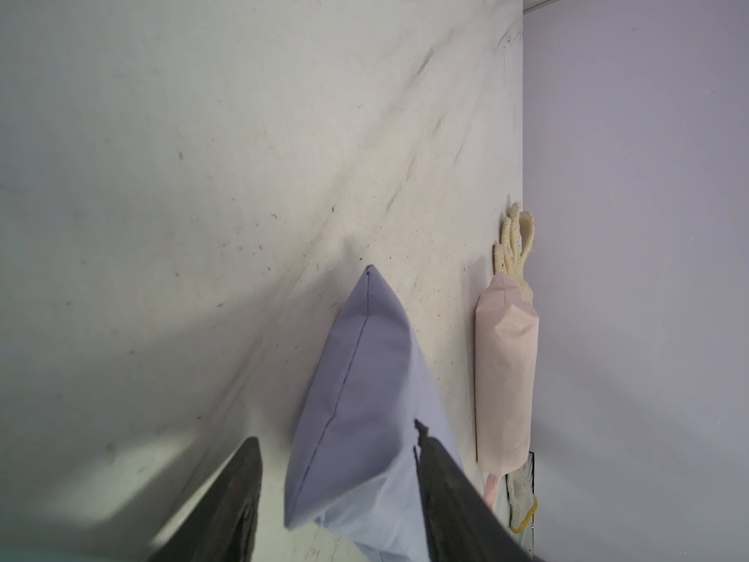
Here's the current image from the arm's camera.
Would the smooth pale pink fabric roll be in the half of this photo touching the neighbouring image if the neighbour went on the right? -> yes
If this photo were flipped horizontally, would the smooth pale pink fabric roll appear on the right or left side of the gripper? -> left
Would the smooth pale pink fabric roll need a longer hook than the lilac fabric pouch to pull it in to the camera? -> yes
Applying a synthetic depth-of-field filter focused right near the lens, which would lose more detail, the lilac fabric pouch or the smooth pale pink fabric roll? -> the smooth pale pink fabric roll
